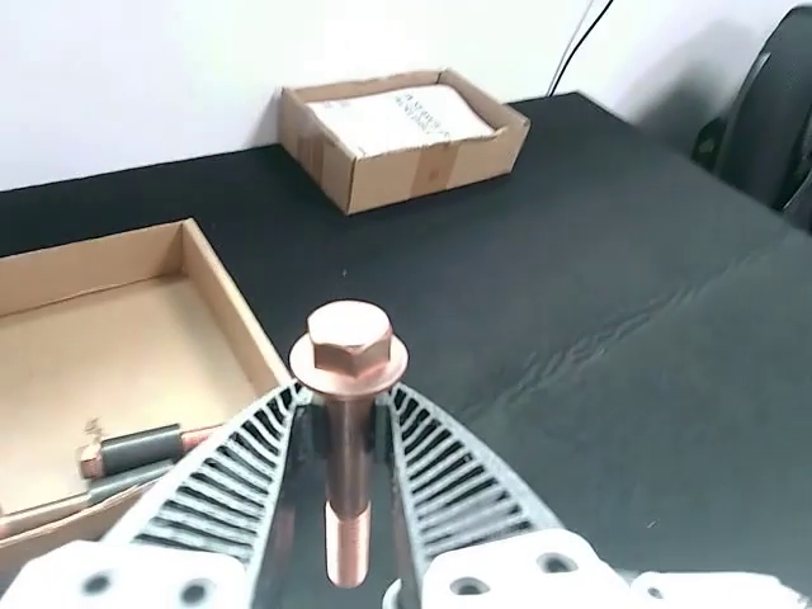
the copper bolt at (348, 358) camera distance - 4.3 inches
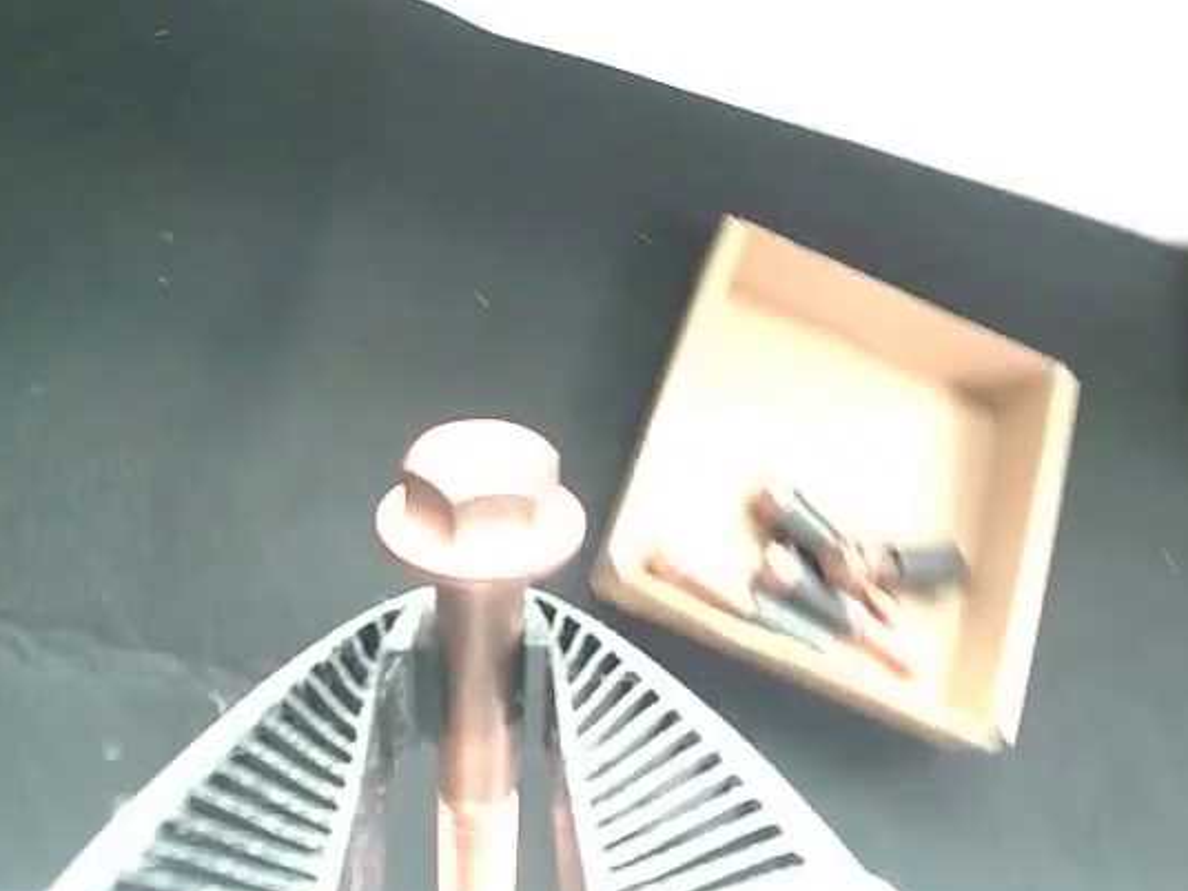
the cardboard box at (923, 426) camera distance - 17.8 inches
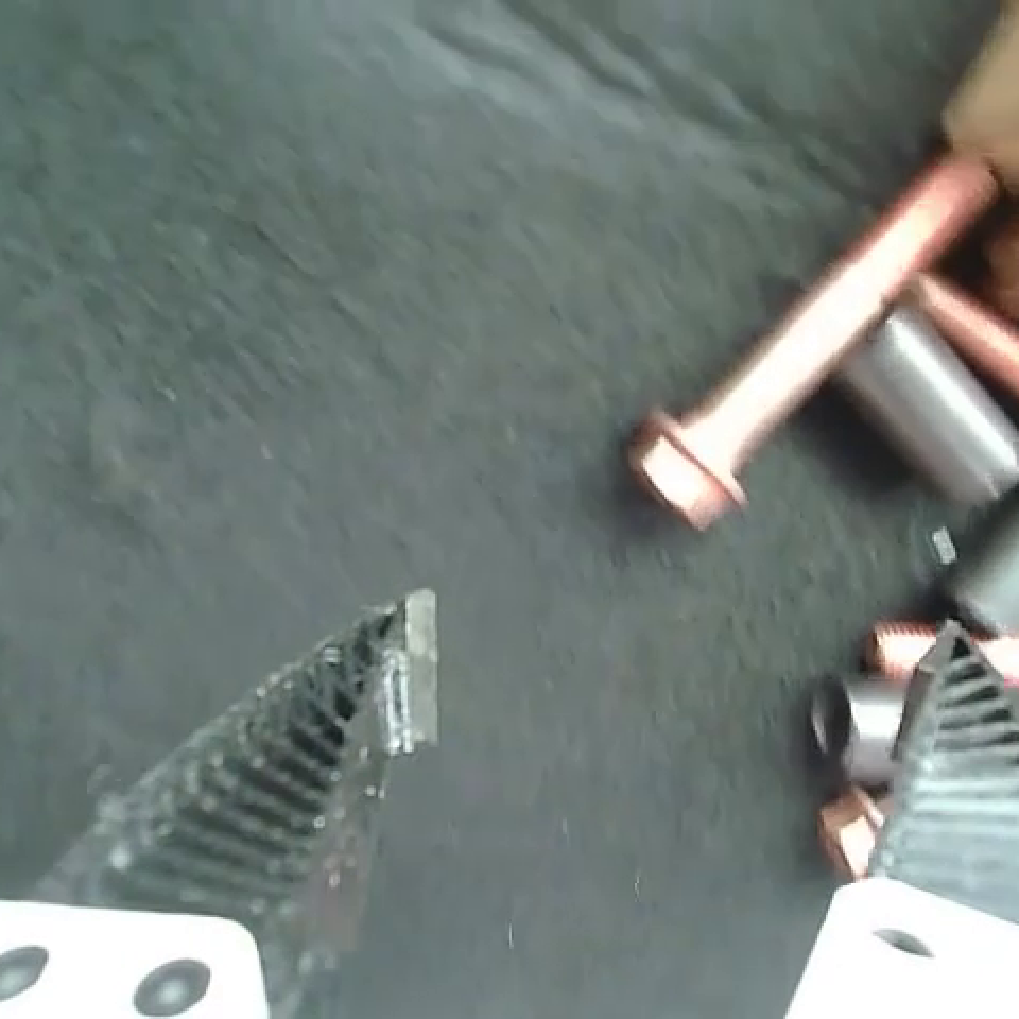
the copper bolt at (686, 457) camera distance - 5.7 inches
